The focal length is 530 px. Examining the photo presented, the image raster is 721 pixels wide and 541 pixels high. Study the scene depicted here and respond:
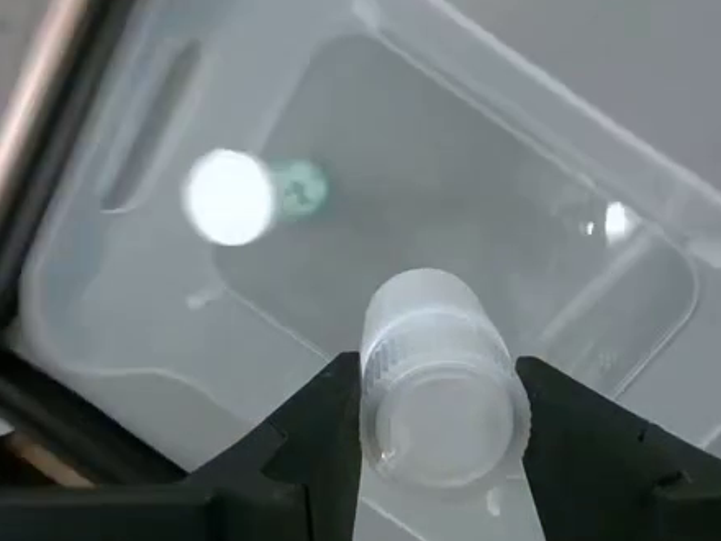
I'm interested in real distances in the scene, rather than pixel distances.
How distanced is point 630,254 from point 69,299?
24.0cm

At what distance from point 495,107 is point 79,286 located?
0.195 meters

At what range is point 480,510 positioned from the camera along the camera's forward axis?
22.5 cm

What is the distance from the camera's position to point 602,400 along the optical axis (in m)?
0.081

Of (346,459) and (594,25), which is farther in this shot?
(594,25)

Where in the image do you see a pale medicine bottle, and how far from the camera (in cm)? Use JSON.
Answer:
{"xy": [430, 371], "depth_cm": 8.6}

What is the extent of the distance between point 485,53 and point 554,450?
0.496 feet

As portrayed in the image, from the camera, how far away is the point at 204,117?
0.215 meters

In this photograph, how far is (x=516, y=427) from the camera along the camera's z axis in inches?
3.45

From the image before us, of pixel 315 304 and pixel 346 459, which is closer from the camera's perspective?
pixel 346 459

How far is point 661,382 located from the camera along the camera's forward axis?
19.9 centimetres

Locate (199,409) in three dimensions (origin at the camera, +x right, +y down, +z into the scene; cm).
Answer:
(-7.4, 6.4, 24.7)

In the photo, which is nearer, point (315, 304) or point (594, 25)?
point (594, 25)

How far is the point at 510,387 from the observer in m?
0.087

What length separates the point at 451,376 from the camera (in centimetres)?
8.6

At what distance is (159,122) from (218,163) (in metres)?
0.085

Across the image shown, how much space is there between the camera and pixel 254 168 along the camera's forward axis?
15.0 cm

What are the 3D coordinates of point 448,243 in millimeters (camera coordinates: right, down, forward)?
(34, -10, 206)
